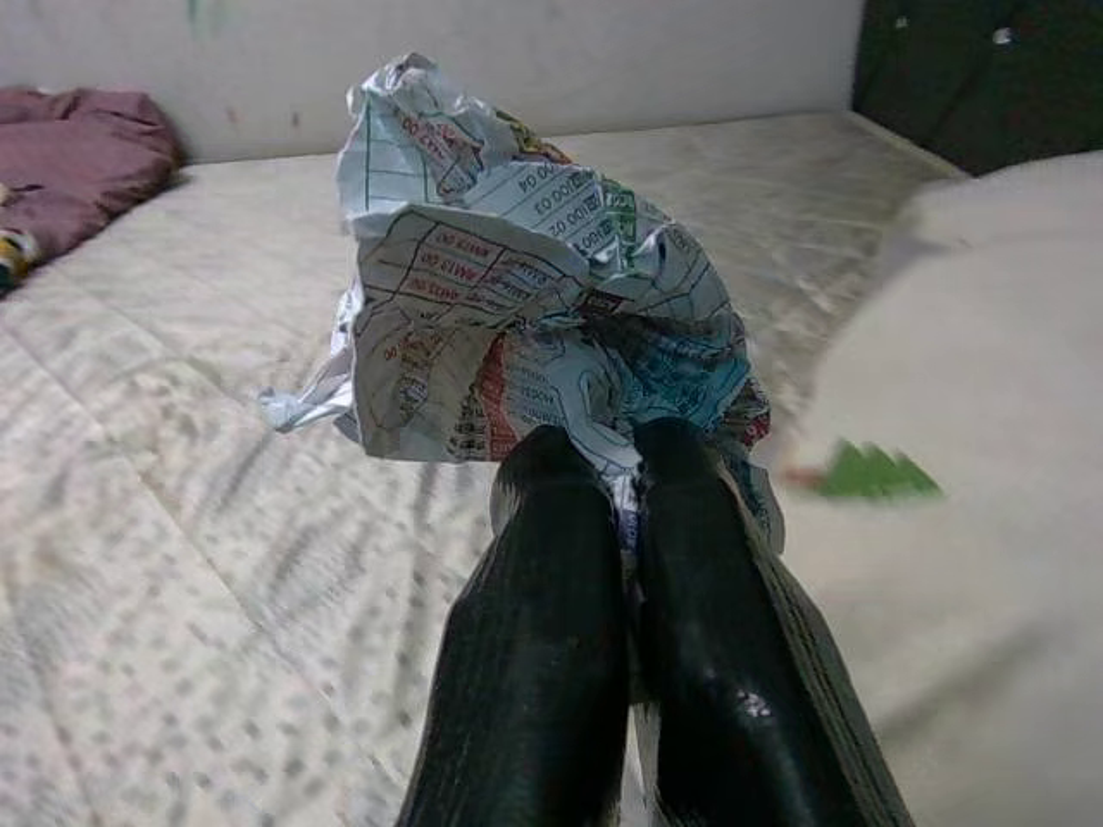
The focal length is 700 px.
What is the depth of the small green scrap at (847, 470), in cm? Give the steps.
Actual size ≈ 5.1 cm
Endpoints: (788, 468), (929, 474)
Size in pixels = √((929 − 788)² + (474 − 468)²) = 141 px
Distance from the camera = focal length × actual size / size in pixels = 700 × 5.1 / 141 = 25.3 cm
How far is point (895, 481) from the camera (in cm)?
25.2
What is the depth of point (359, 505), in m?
0.458
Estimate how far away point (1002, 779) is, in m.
0.196
